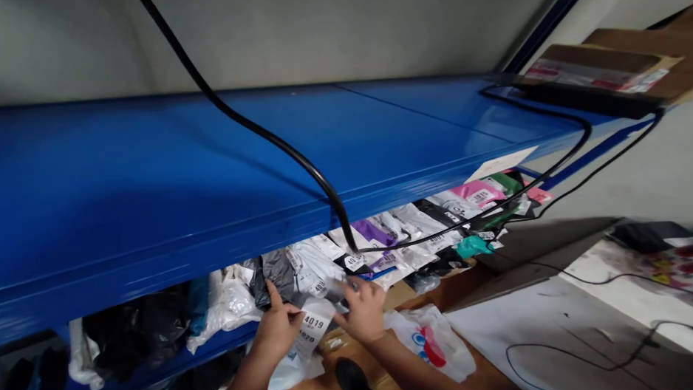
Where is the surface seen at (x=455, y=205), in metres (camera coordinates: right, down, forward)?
(0.295, 0.044, 0.761)

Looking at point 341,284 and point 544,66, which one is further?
point 544,66

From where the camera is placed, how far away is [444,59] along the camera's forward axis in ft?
2.471

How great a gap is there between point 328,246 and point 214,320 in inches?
11.80

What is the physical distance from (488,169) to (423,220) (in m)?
0.379

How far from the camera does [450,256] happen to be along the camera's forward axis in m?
0.934

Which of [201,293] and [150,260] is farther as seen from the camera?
[201,293]

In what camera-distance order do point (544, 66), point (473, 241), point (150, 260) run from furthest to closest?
point (473, 241) → point (544, 66) → point (150, 260)

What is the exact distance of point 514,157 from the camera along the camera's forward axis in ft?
1.118

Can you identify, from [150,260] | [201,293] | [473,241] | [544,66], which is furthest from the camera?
[473,241]

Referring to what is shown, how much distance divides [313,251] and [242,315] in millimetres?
220

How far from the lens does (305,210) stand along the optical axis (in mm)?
163

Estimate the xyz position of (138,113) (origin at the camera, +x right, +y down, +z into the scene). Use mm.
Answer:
(-283, -150, 268)

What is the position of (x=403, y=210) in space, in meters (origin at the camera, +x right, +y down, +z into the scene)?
(0.143, 0.059, 0.690)

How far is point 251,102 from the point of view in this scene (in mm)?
360

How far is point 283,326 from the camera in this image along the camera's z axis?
350 millimetres

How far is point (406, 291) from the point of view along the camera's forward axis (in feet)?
3.663

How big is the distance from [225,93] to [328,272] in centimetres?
50.9

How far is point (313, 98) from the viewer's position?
16.31 inches

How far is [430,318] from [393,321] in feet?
0.765

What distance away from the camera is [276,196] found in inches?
6.76

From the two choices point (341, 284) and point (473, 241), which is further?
point (473, 241)

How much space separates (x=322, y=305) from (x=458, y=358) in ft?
4.525
